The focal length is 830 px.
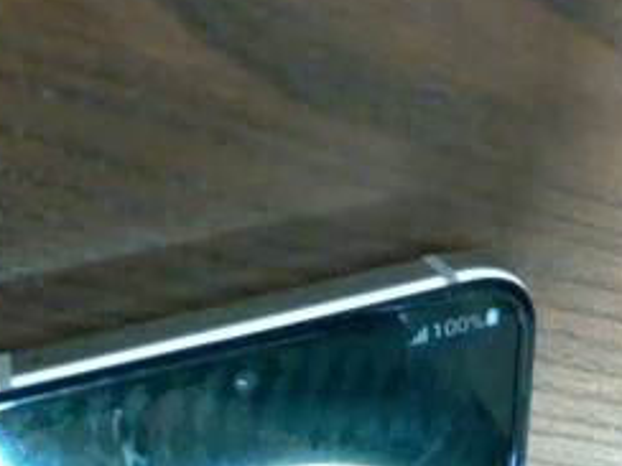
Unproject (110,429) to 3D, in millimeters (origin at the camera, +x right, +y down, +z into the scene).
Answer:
(-21, 21, 85)

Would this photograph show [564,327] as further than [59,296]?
Yes

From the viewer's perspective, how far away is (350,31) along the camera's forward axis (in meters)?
0.087

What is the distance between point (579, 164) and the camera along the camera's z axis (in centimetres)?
10.4

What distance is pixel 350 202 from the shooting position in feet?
0.309

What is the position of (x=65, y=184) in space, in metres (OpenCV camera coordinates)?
(-0.025, -0.005, 0.081)

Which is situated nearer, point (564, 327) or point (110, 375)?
point (110, 375)

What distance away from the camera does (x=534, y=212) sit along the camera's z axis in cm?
10.4

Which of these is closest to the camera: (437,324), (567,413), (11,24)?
(11,24)

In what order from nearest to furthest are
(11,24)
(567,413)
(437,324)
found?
(11,24), (437,324), (567,413)

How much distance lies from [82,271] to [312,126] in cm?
2.9

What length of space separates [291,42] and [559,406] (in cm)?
6.5

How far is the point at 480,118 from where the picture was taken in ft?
0.317

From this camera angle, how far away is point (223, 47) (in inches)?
3.25

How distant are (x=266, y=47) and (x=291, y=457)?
0.150 feet

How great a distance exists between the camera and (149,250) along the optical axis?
0.285ft

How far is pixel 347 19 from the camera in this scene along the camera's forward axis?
8.7 centimetres

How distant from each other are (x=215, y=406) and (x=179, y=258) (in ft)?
0.054

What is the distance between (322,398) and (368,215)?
0.070 ft

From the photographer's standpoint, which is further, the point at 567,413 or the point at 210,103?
the point at 567,413

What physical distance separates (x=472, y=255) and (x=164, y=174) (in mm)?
40

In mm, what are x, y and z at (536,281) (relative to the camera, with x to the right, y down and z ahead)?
(28, 6, 108)

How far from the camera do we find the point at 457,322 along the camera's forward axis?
9.6 centimetres
